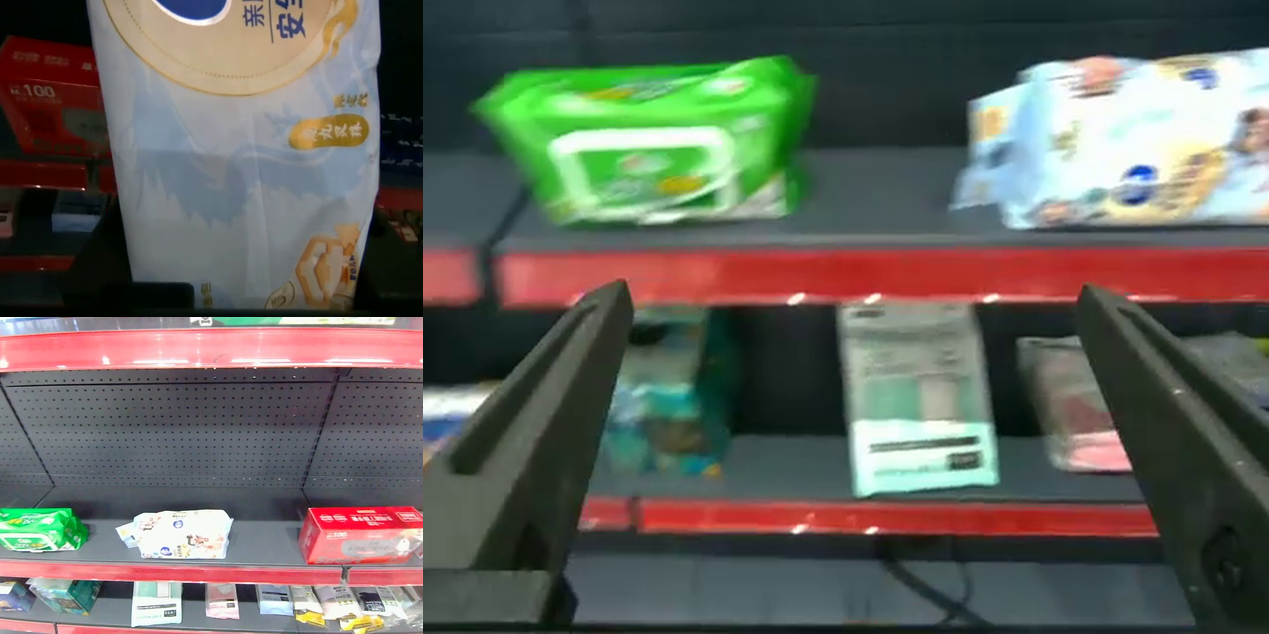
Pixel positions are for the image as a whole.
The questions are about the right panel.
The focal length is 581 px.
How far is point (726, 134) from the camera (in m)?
0.385
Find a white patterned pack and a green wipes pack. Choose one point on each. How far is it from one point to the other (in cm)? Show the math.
White patterned pack: pixel (1167, 131), depth ≈ 36.8 cm
Green wipes pack: pixel (647, 143), depth ≈ 38.3 cm
Offset in the image plane ≈ 33.6 cm
Depth offset = 38.3 - 36.8 = 1.5 cm
Total distance = sqrt(offset in the image plane^2 + depth offset^2) = sqrt(33.6^2 + 1.5^2) = 33.6 cm
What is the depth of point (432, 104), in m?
0.584
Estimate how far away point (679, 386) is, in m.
0.598
